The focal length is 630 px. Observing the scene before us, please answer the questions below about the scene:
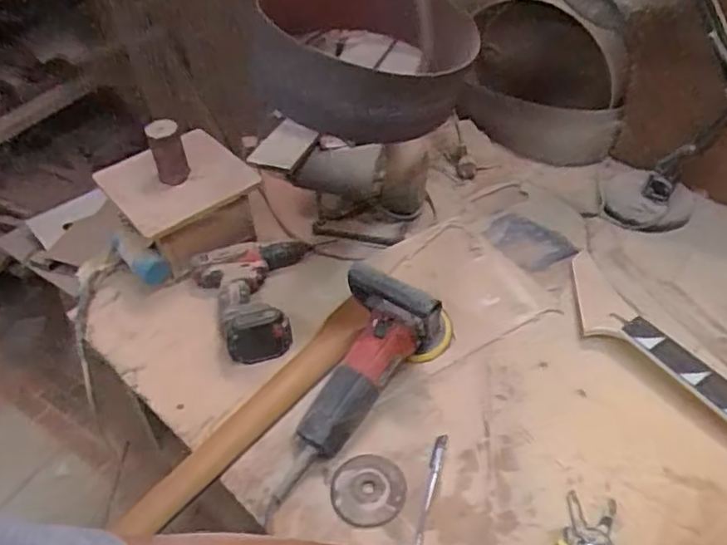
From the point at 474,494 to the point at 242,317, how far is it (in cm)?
37.4

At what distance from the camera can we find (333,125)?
2.717 feet

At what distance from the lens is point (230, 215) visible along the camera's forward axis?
969 millimetres

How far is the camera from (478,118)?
1.198m

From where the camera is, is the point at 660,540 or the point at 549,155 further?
the point at 549,155

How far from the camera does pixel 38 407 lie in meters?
1.759

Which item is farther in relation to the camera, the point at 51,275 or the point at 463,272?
the point at 51,275

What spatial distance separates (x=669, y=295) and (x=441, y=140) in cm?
47.1

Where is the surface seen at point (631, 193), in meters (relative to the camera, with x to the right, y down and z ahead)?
(0.447, -0.131, 1.057)

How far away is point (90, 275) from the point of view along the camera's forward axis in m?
1.020

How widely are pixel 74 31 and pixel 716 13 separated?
5.332 feet

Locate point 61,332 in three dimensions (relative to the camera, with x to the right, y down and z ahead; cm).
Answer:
(-88.5, 17.7, 185.5)

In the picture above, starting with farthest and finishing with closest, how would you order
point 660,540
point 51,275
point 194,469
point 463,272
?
point 51,275 > point 463,272 > point 194,469 > point 660,540

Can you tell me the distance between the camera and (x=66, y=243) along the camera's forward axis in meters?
1.585

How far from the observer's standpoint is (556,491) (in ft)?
2.413

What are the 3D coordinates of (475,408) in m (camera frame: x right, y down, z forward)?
(0.147, 0.178, 0.827)

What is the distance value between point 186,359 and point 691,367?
2.214 feet

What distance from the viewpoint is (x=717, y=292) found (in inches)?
36.09

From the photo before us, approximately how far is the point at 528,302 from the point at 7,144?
1.623 m

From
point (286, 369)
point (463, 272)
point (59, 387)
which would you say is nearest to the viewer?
point (286, 369)

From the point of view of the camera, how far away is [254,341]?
0.851 m

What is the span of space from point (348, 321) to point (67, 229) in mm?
1008
